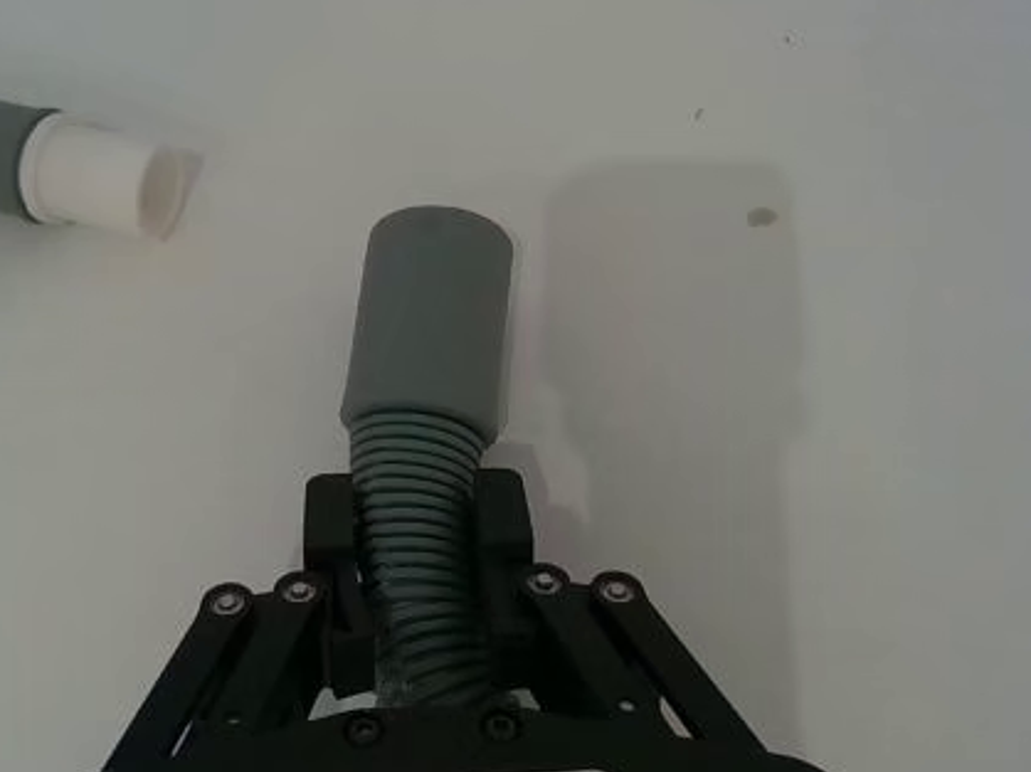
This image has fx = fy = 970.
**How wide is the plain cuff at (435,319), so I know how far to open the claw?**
27 mm.

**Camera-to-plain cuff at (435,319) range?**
171 mm.

